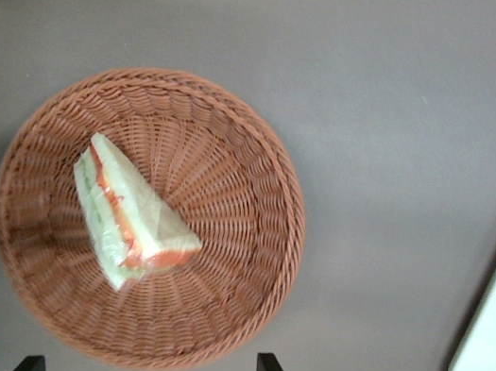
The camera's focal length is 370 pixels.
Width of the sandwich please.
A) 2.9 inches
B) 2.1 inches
A
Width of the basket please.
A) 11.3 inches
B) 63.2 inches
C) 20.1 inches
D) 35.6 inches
A
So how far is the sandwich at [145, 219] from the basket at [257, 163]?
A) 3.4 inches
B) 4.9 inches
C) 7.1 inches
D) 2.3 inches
B
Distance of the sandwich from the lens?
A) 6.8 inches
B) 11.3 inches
B
